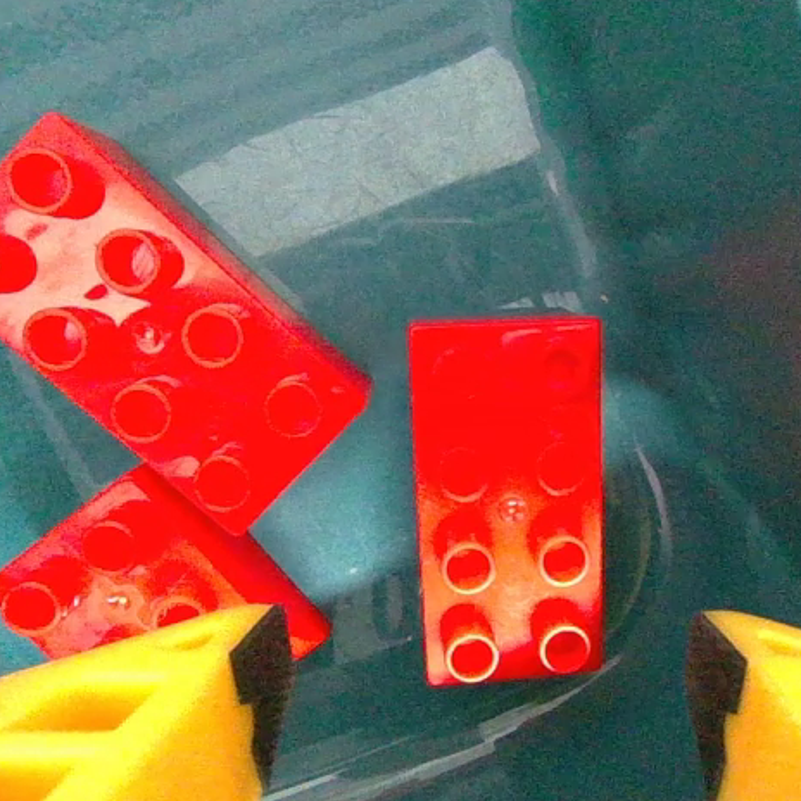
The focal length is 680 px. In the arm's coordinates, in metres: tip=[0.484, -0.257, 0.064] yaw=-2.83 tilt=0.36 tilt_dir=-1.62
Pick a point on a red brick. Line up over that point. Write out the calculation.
Red brick: pixel (504, 492)
Spot straight below the gripper: (473, 584)
Offset right in the image ≈ 0.005 m
Offset up in the image ≈ 0.016 m
Image right, in the arm's axes = (cos(yaw), sin(yaw)) = (cos(-2.83), sin(-2.83)) = (-0.952, -0.307)
Image up, in the arm's axes = (-sin(yaw), cos(yaw)) = (0.307, -0.952)
Move = offset right * image right + offset up * image up = 0.005 * (-0.952, -0.307) + 0.016 * (0.307, -0.952) = (0.000, -0.017) m
Goal = tip + move = (0.484, -0.257) + (0.000, -0.017) = (0.484, -0.274) m
Distance to move = sqrt(0.000^2 + (-0.017)^2) = 0.017 m
Lined up before the move (within 0.02 m)? 0.017 < 0.02, so yes
